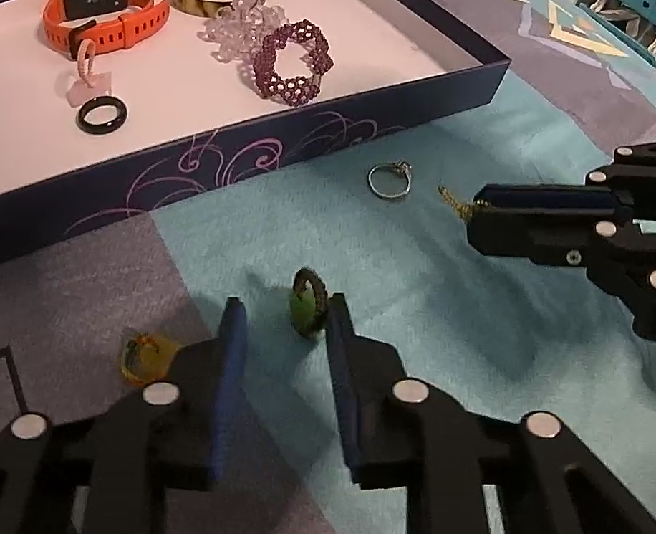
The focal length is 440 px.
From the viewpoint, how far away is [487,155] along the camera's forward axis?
205 millimetres

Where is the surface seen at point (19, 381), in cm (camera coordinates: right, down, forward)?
(-9.0, 3.8, 10.5)

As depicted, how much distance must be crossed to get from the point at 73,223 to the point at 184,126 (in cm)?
6.7

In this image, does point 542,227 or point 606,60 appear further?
point 606,60

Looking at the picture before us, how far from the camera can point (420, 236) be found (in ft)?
0.555

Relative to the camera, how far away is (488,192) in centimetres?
15.1

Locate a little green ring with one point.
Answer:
[307, 308]

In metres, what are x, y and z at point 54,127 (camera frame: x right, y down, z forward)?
(-0.116, -0.056, 0.155)

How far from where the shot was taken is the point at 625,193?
0.438 feet

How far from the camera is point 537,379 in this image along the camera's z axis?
14.6 cm

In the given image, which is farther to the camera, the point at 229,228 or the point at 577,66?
the point at 577,66

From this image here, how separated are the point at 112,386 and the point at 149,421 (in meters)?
0.055

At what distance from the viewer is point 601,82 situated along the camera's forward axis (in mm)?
299

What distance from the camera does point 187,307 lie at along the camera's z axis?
13.3 centimetres

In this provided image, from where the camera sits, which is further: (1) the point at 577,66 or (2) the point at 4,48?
(1) the point at 577,66

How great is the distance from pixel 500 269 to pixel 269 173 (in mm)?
100

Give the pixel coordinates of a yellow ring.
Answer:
[145,357]

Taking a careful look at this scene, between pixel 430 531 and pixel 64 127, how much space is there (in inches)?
7.40

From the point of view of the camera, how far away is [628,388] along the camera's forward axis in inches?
5.89
